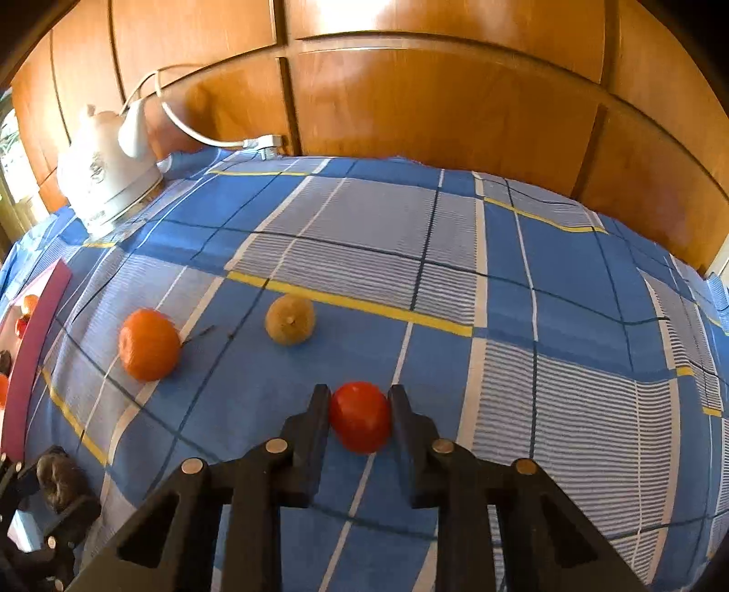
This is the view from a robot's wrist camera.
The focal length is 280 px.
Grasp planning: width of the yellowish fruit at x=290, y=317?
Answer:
Approx. 2.5 cm.
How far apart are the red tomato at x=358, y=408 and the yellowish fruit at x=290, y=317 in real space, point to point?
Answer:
Approx. 5.7 cm.
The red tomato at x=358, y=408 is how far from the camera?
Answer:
Approx. 10.3 cm.
